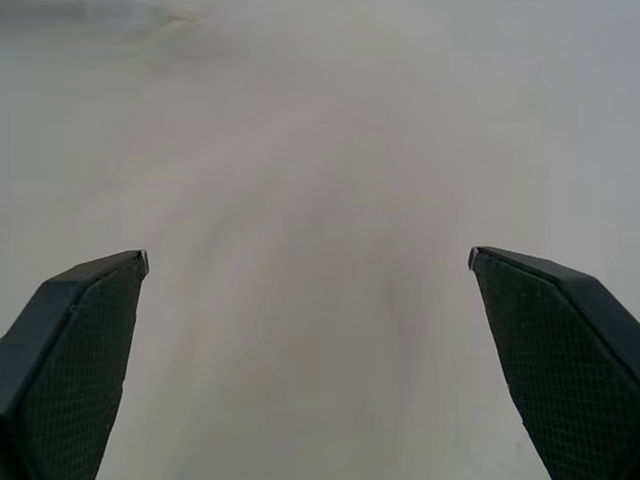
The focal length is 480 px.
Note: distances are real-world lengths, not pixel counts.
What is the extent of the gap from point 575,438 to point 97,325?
0.074 metres

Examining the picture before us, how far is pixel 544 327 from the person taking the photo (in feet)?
0.252

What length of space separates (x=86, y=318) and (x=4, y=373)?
0.014m

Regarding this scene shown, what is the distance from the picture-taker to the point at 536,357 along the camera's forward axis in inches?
3.10

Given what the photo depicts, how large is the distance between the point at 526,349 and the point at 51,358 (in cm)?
7.4

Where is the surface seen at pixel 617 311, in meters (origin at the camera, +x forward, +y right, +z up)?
(0.070, 0.042, -0.010)

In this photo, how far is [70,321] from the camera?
64 mm

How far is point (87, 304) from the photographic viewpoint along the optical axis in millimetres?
69

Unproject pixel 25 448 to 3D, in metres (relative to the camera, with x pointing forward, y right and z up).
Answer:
(0.055, -0.036, -0.025)

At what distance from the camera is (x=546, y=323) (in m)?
0.076

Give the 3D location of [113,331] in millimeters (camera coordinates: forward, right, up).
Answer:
(81, -36, -16)

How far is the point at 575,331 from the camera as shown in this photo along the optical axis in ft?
0.228

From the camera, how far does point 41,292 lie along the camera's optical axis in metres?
0.069

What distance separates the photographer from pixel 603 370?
0.212 ft

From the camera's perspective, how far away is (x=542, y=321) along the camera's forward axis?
0.077 m
